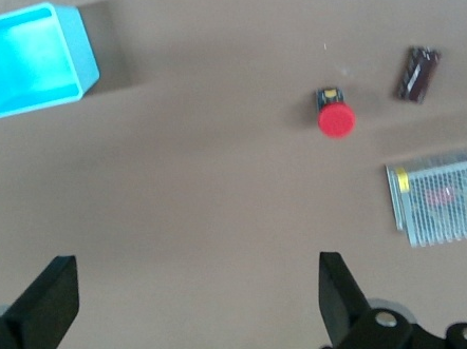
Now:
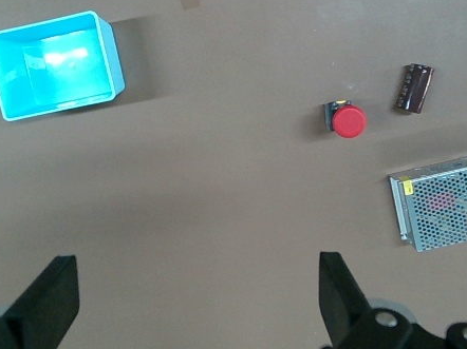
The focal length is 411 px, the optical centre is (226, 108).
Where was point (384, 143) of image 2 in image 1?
[381, 132]
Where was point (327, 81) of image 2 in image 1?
[318, 66]
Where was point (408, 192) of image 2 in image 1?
[403, 187]
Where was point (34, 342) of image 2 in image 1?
on the gripper
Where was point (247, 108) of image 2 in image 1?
[231, 95]
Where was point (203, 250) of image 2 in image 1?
[192, 235]
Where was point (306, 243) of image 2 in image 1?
[297, 229]
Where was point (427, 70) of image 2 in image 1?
[431, 56]
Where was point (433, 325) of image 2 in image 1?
[426, 306]
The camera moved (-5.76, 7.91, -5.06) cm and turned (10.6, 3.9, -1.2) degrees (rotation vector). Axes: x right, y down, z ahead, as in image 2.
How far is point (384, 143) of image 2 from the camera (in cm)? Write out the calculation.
Match in image 1: (381, 132)
Lens distortion: small
With the camera's turn undone = (381, 132) rotated by (-10.6, -3.9, 1.2) degrees = (352, 212)
Shift in y = 212 - 143 = 69 px
Pixels from centre = 212 - 108 = 104 px
Depth = (focal length * move down - pixels from centre * move ahead) / shift = (411 * 7.91 - 104 * (-5.06)) / 69 = (3251.01 - (-526.24)) / 69 = 3777.25 / 69 = 54.7 cm
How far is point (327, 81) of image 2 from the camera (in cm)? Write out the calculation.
Match in image 1: (318, 66)
Lens distortion: small
With the camera's turn undone = (318, 66) rotated by (-10.6, -3.9, 1.2) degrees = (289, 144)
Shift in y = 144 - 81 = 63 px
Pixels from centre = 144 - 108 = 36 px
Depth = (focal length * move down - pixels from centre * move ahead) / shift = (411 * 7.91 - 36 * (-5.06)) / 63 = (3251.01 - (-182.16)) / 63 = 3433.17 / 63 = 54.5 cm
